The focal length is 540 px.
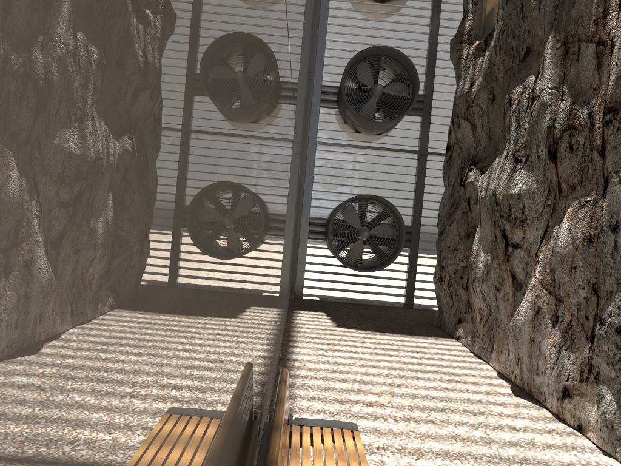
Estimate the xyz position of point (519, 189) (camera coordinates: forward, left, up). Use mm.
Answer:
(6627, -2574, 534)

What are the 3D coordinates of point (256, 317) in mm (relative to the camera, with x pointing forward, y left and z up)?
(2037, 206, -318)

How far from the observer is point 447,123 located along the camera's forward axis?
1250 centimetres

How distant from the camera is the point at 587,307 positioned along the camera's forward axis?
203 inches

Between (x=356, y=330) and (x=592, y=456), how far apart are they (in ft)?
15.9

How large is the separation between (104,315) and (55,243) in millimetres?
110

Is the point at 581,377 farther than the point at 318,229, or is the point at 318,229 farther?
the point at 318,229

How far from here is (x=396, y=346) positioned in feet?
26.4

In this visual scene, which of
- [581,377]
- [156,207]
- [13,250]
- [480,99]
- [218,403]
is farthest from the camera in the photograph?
[480,99]

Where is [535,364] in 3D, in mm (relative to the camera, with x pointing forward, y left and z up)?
(5879, -2456, -1435)

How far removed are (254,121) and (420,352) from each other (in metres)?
6.94

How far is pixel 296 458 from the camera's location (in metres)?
2.85

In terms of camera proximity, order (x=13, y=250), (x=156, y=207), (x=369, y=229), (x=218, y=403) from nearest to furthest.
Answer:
(x=13, y=250), (x=156, y=207), (x=218, y=403), (x=369, y=229)

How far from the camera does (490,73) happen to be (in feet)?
27.0

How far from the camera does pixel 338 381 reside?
19.4ft

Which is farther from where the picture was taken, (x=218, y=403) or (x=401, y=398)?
(x=401, y=398)

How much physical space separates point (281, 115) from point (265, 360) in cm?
144

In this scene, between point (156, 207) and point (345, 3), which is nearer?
point (156, 207)

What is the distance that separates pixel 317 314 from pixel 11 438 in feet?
33.3

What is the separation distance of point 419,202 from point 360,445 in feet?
31.9

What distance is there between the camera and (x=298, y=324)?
9.09m

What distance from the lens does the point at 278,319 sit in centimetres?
465

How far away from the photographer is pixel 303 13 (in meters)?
4.10
